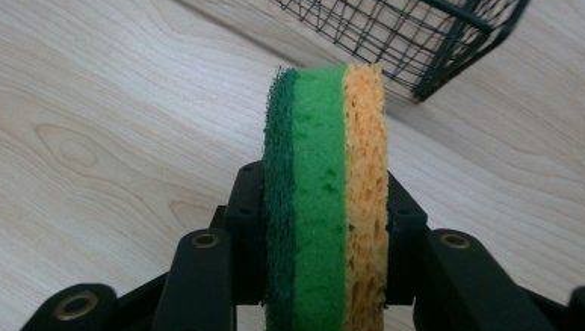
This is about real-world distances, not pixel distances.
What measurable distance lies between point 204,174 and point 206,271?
13.5 centimetres

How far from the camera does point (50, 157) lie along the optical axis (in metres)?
0.193

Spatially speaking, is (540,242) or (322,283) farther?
(540,242)

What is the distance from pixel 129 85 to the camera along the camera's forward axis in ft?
0.649

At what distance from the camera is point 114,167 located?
19.3 centimetres

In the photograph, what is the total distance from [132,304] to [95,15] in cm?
20.7

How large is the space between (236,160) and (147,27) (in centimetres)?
10.2

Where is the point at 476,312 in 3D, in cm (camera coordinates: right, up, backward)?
(2.9, -2.3, -5.3)

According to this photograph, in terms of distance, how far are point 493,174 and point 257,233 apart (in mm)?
166

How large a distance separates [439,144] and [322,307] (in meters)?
0.151

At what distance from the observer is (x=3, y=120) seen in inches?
7.72

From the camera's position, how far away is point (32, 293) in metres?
0.184

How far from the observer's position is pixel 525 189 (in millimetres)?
187

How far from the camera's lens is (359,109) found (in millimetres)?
72

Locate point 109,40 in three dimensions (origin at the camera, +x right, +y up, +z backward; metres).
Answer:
(-0.114, 0.078, -0.201)

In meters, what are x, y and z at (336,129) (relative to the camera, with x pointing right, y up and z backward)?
(0.009, 0.008, -0.071)

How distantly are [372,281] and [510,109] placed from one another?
17.4 centimetres

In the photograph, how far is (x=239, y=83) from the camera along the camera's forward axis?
0.197m

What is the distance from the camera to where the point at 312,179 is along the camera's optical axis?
0.069 metres

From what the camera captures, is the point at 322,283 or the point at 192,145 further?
the point at 192,145
